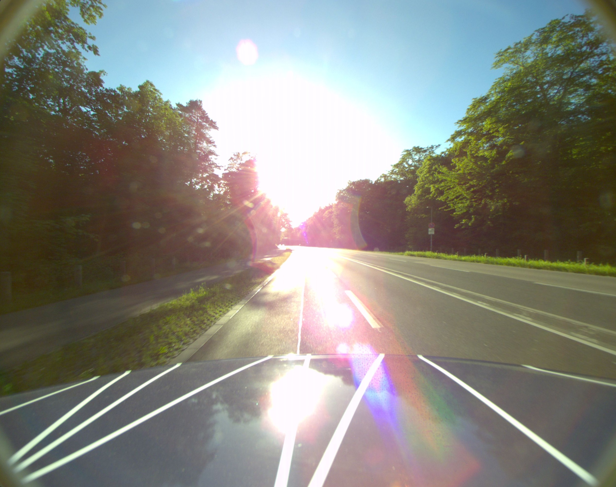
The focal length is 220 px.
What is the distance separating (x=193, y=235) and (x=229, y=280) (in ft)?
26.8

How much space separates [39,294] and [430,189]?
32943 mm

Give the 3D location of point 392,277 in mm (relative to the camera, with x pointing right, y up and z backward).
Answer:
(3866, -1486, -10111)

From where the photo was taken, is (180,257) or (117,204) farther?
(180,257)

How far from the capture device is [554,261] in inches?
542

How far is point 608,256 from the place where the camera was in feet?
36.0

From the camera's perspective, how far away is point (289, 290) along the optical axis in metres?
7.93

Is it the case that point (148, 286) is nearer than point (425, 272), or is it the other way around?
point (148, 286)

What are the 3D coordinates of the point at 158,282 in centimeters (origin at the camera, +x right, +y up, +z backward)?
(-673, -162, -965)

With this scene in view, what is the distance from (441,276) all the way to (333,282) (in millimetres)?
5007

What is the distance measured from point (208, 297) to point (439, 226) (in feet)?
81.7

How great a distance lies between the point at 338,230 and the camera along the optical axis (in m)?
61.2

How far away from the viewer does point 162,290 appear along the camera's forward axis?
7.98 m

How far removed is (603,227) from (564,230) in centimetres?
275

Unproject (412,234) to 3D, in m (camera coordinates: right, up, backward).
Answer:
(14.94, 1.66, -31.28)

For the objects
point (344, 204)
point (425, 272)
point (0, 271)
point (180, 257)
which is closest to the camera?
point (0, 271)

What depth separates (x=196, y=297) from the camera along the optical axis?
6.95m

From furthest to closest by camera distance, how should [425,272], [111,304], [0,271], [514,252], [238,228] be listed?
[238,228] > [514,252] > [425,272] > [0,271] > [111,304]

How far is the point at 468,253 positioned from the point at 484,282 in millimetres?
15632

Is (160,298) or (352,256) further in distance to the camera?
(352,256)

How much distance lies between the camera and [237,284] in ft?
29.1

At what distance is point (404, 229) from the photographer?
120ft

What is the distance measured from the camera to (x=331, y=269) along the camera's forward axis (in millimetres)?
14251
